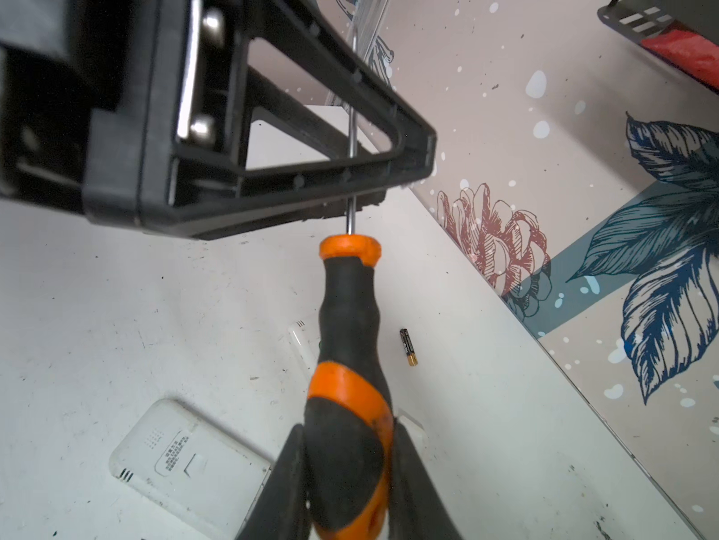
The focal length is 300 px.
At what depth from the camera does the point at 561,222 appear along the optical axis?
48.6cm

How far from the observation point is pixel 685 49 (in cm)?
25.2

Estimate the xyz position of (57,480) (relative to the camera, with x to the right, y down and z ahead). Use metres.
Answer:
(-0.208, 0.135, 0.202)

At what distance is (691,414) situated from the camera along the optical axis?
43.2cm

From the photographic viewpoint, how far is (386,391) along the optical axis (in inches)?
3.46

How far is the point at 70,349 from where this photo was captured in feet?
0.797

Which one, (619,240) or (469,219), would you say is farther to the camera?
(469,219)

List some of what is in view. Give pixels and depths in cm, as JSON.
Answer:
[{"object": "screwdriver", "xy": [348, 299], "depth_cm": 9.0}]

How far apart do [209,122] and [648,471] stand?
0.698m

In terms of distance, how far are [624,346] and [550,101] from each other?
0.357 m

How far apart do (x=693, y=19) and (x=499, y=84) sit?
10.81 inches

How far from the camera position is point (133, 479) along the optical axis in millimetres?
216

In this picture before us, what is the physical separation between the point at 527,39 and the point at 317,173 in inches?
21.43

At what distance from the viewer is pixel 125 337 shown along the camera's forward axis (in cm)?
26.4

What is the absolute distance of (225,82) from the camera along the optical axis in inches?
2.73

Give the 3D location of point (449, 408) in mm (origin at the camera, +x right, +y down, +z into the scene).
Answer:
(106, 154, 367)

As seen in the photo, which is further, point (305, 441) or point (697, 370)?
point (697, 370)

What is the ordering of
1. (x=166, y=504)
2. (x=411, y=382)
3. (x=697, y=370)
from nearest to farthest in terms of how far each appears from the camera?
(x=166, y=504) → (x=411, y=382) → (x=697, y=370)
